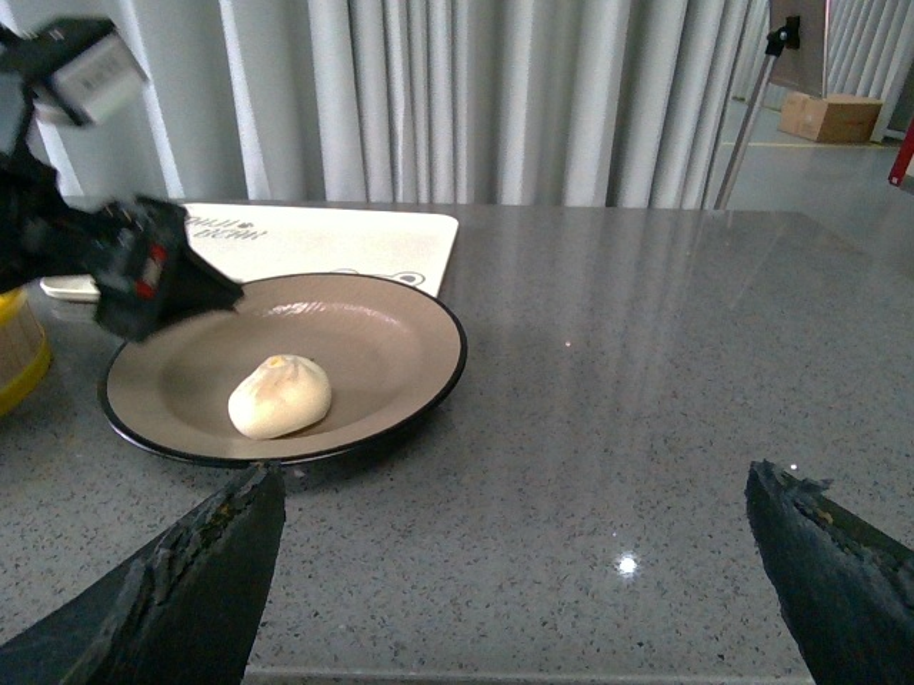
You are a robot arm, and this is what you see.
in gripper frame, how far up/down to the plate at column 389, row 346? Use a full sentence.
The gripper's vertical error to the plate at column 389, row 346, expressed in its own frame, is 13.5 cm down.

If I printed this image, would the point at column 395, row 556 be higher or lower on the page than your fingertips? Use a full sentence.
In the image, the point at column 395, row 556 appears lower than the fingertips.

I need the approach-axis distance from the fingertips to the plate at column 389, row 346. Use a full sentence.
The approach-axis offset between the TCP and the plate at column 389, row 346 is 28.3 cm.

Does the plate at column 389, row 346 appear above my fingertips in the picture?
Yes.

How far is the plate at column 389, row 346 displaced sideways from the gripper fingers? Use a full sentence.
The TCP must translate sideways to align with the plate at column 389, row 346, by 5.9 cm to the left.

